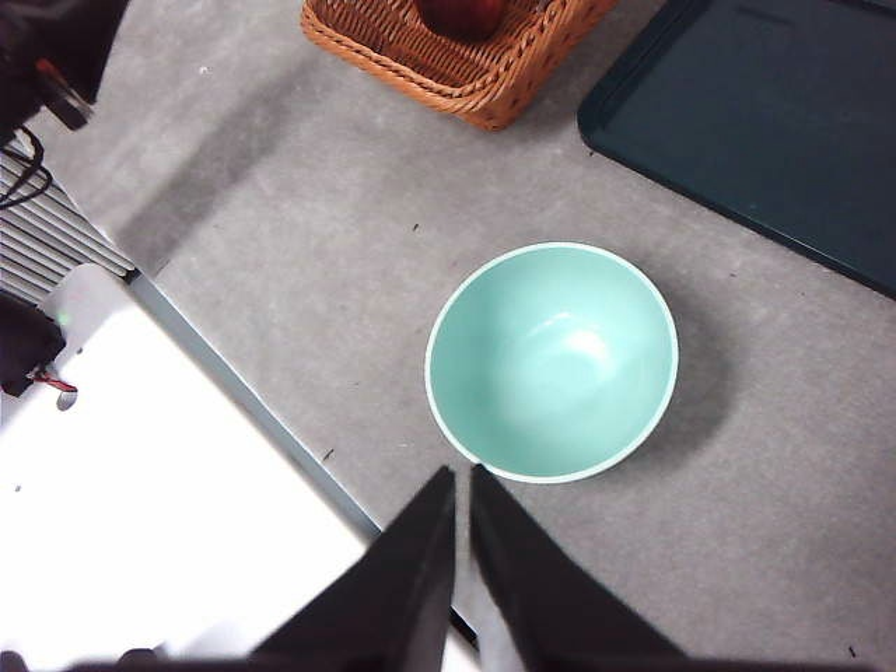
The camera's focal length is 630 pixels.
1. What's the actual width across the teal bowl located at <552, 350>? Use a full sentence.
In reality, the teal bowl located at <552, 350> is 12.5 centimetres wide.
